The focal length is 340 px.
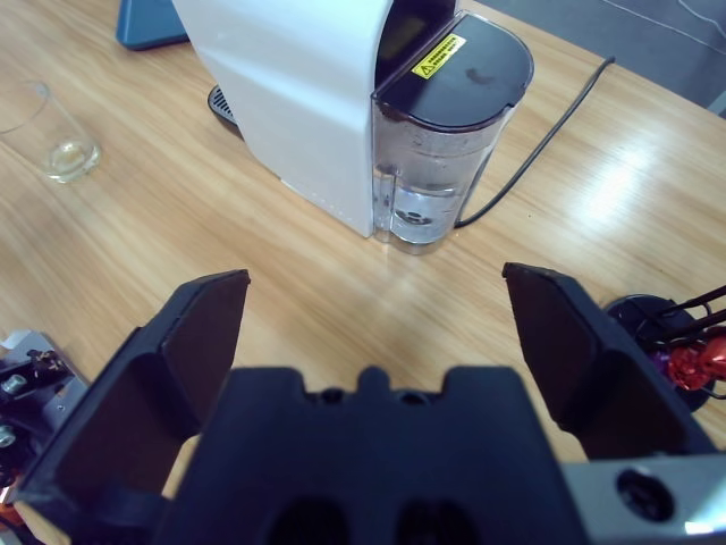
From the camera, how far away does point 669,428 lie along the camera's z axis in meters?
0.062

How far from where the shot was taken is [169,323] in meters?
0.083

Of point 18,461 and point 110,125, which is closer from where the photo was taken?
point 18,461

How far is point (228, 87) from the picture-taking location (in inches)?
11.48

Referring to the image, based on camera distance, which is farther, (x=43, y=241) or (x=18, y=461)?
(x=43, y=241)

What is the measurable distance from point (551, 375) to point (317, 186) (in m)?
0.290

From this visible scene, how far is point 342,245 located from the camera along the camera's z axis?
353 millimetres

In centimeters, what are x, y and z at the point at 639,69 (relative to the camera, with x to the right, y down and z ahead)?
(122.8, -101.0, 150.9)

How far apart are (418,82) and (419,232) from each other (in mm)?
129

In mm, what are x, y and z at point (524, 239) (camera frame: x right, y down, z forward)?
(160, -53, 355)

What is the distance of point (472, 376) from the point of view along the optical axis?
6.0 cm

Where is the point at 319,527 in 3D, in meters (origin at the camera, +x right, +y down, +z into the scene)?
(-0.007, 0.033, 0.046)

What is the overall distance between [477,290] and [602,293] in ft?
0.407

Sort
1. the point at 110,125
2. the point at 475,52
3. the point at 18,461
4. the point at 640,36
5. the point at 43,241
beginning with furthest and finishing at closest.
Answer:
the point at 640,36, the point at 110,125, the point at 43,241, the point at 18,461, the point at 475,52

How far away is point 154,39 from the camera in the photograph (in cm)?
45.6

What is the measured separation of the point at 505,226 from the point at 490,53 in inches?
7.20

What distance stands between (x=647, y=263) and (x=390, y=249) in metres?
0.264

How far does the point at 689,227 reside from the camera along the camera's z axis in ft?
1.176

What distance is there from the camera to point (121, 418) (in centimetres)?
6.8

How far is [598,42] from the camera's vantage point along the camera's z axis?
1.576 m

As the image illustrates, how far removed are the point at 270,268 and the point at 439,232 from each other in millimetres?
172

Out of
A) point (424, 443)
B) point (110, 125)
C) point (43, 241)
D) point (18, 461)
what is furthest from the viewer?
point (110, 125)

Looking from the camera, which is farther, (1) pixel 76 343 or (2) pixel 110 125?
(2) pixel 110 125
